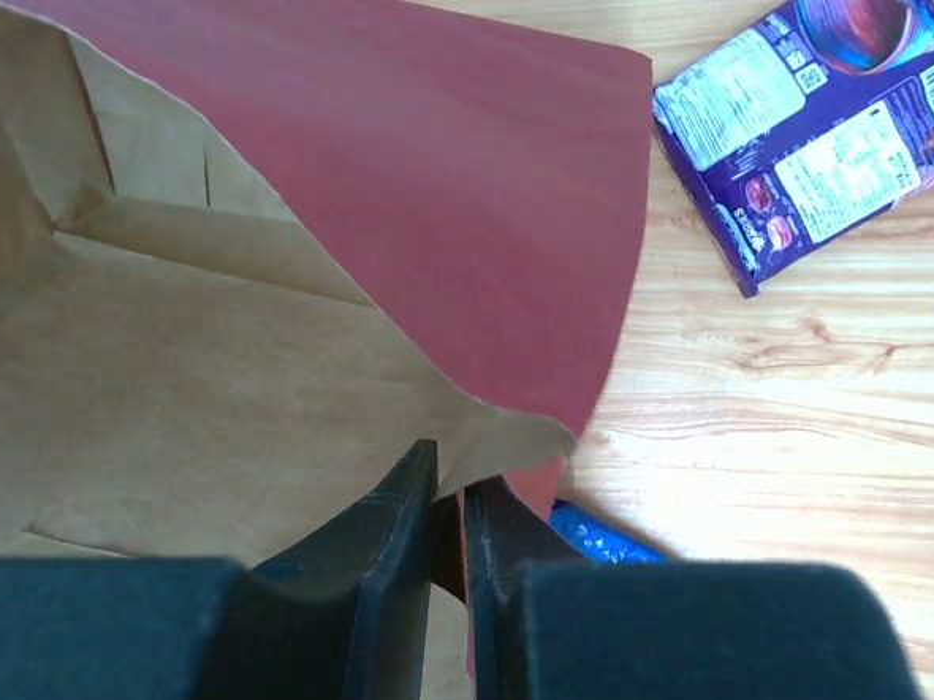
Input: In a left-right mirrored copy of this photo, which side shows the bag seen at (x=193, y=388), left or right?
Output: Right
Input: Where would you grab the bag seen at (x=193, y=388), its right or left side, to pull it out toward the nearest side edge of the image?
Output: Left
